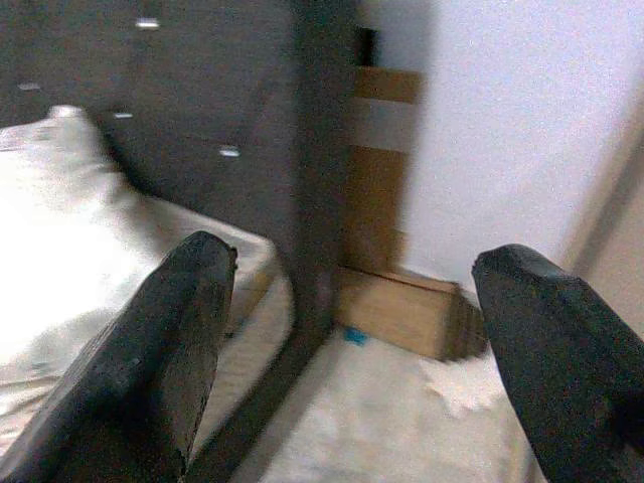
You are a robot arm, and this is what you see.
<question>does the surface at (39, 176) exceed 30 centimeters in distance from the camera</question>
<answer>Yes.</answer>
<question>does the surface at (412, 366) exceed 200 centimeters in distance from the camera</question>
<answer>No.</answer>
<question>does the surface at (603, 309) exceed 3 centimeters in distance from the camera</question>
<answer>Yes.</answer>
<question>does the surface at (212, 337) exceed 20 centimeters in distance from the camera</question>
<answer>No.</answer>
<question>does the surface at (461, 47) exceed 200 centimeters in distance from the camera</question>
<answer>No.</answer>
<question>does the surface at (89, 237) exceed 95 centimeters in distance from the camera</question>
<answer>No.</answer>
